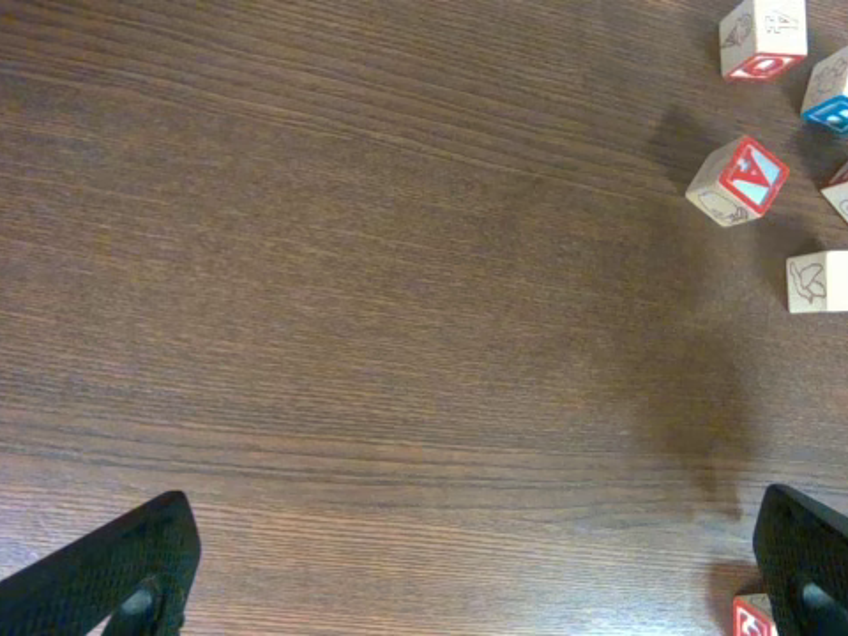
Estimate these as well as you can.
Would a 480mm advance of the TCP along its approach vector fall short of the pale cube at (834, 276)?
=> nope
Left/right offset of the pale cube at (834, 276) with respect to the end effector?
=> Something like 178mm to the right.
